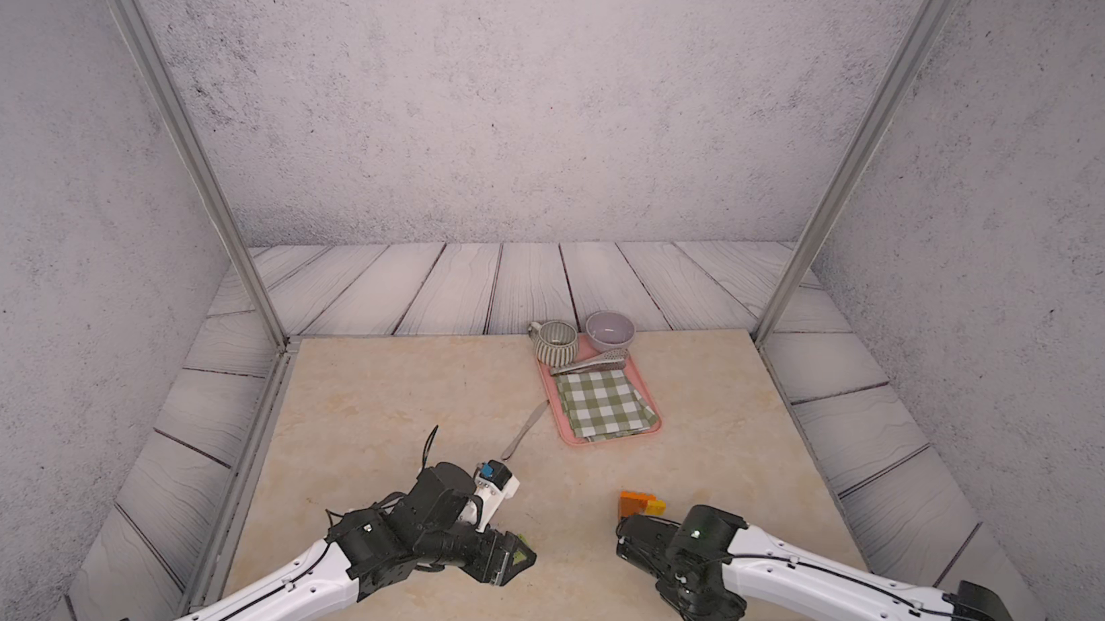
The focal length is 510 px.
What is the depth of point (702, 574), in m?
0.554
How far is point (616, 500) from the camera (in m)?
0.953
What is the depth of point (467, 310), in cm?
121.2
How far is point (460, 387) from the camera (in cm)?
114.9
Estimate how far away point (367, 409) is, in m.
1.104
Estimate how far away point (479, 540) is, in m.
0.654
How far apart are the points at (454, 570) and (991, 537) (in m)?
0.779
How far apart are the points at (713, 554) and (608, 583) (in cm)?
36.3
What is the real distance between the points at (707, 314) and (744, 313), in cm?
8.8
